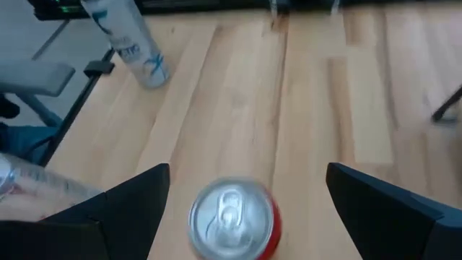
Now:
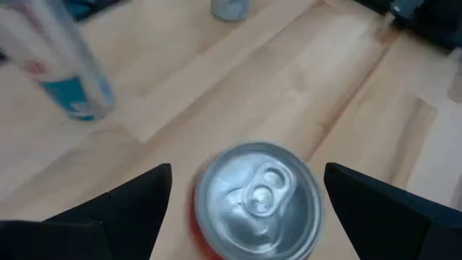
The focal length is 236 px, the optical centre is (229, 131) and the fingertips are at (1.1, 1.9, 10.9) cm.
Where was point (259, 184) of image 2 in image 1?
[226, 206]
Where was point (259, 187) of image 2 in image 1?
[226, 209]
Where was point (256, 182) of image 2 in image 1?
[223, 207]
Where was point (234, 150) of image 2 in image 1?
[206, 191]
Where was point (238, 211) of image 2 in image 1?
[219, 230]
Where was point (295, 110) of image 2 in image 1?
[245, 121]
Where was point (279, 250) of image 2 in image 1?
[254, 242]
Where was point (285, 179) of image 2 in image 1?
[239, 196]
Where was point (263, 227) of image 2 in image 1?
[238, 233]
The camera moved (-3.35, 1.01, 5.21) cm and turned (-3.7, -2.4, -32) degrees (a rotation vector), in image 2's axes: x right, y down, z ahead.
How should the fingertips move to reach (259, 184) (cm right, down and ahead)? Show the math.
In image 1: (226, 206)
Lens distortion: small
With the camera's turn undone = (226, 206) rotated by (3.7, 2.4, 32) degrees = (201, 180)
Parallax in x = 201 - 259 = -58 px
Pixels from centre = 201 - 229 = -28 px
Depth = (focal length × move right - pixels from centre × move ahead) / parallax = (236 × (-3.35) - (-28) × 5.21) / (-58) = (-790.6 - (-145.88)) / (-58) = -644.72 / (-58) = 11.1 cm
Right of the camera = (x - centre x) × depth / focal length = (259 - 229) × 11.1 / 236 = 1.4 cm
Down from the camera = (y - centre y) × depth / focal length = (184 - 131) × 11.1 / 236 = 2.5 cm
Offset = (right, down, depth) - fingertips = (1.4, 2.5, 11.1) - (1.1, 1.9, 10.9) = (0.3, 0.6, 0.2) cm
Would closing now pinch that exact spot? yes
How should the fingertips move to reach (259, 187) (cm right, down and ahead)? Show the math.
In image 1: (226, 209)
Lens distortion: small
With the camera's turn undone = (226, 209) rotated by (3.7, 2.4, 32) degrees = (199, 183)
Parallax in x = 199 - 259 = -60 px
Pixels from centre = 199 - 229 = -30 px
Depth = (focal length × move right - pixels from centre × move ahead) / parallax = (236 × (-3.35) - (-30) × 5.21) / (-60) = (-790.6 - (-156.3)) / (-60) = -634.3 / (-60) = 10.6 cm
Right of the camera = (x - centre x) × depth / focal length = (259 - 229) × 10.6 / 236 = 1.3 cm
Down from the camera = (y - centre y) × depth / focal length = (187 - 131) × 10.6 / 236 = 2.5 cm
Offset = (right, down, depth) - fingertips = (1.3, 2.5, 10.6) - (1.1, 1.9, 10.9) = (0.2, 0.6, -0.3) cm
Would closing now pinch that exact spot? yes
